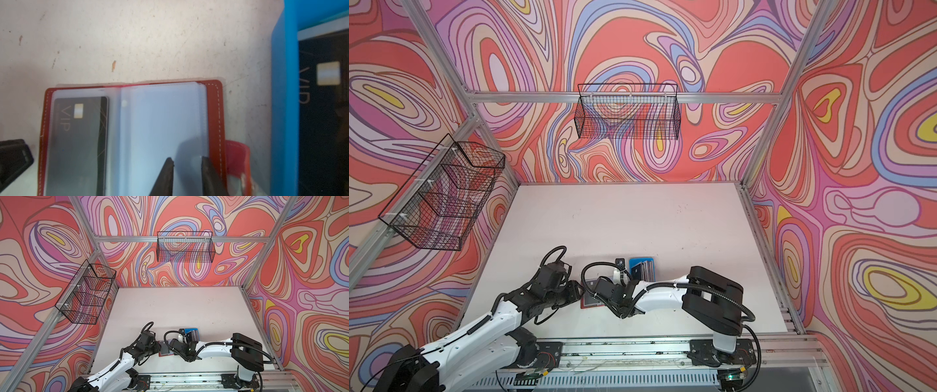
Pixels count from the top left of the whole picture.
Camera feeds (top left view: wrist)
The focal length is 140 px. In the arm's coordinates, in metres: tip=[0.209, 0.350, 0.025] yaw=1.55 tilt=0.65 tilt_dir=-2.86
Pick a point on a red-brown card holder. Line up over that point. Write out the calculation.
Red-brown card holder: pixel (215, 111)
Where the gripper would land: (187, 160)
Error right in the image ≈ 0.020 m
Error up in the image ≈ 0.032 m
Image right, in the arm's axes = (cos(yaw), sin(yaw)) = (cos(1.55), sin(1.55)) = (0.021, 1.000)
Image up, in the arm's axes = (-sin(yaw), cos(yaw)) = (-1.000, 0.021)
Move = error right * image right + error up * image up = 0.020 * (0.021, 1.000) + 0.032 * (-1.000, 0.021) = (-0.032, 0.021) m
Target = tip + move = (0.209, 0.350) + (-0.032, 0.021) = (0.177, 0.371) m
Distance to move = sqrt((-0.032)^2 + 0.021^2) = 0.038 m
Lined up before the move (within 0.02 m)? 0.038 >= 0.02, so no
